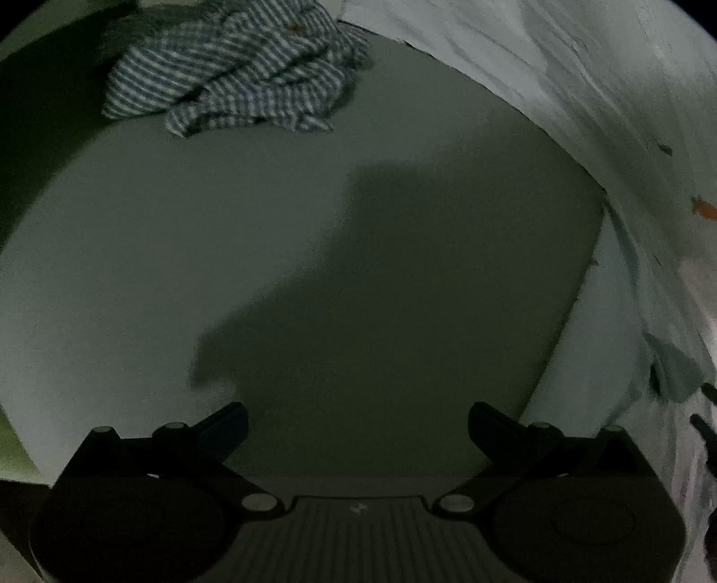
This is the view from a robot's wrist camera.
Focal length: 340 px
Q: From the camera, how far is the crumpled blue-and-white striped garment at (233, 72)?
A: It's 22.3 centimetres away.
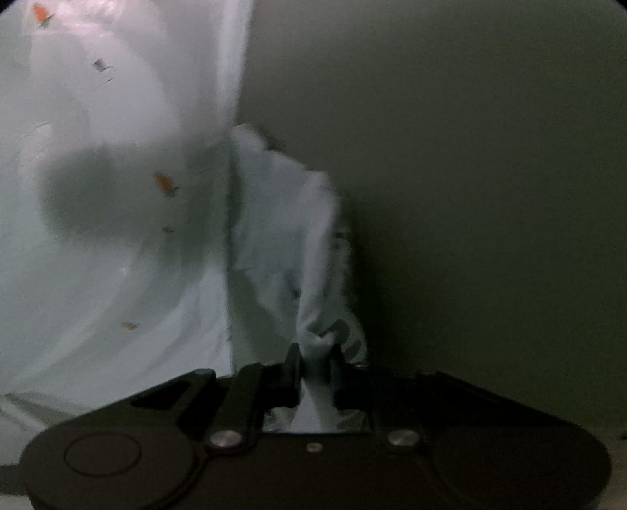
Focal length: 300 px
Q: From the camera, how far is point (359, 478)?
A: It's 4.2 centimetres away.
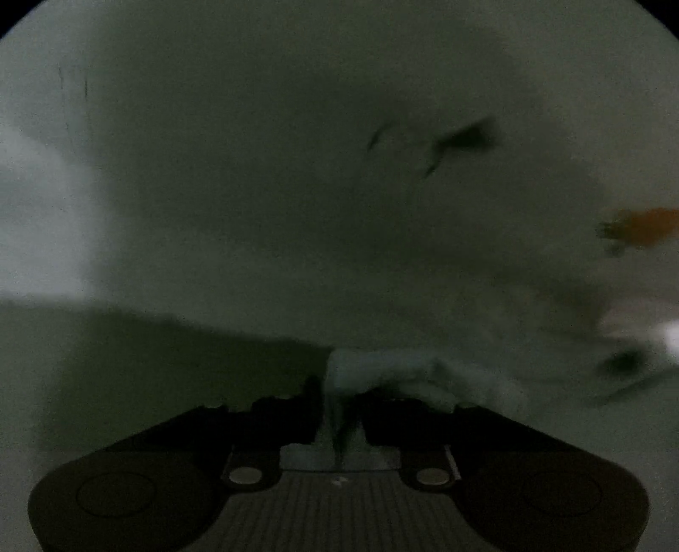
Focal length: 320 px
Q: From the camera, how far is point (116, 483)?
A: It's 4.9 centimetres away.
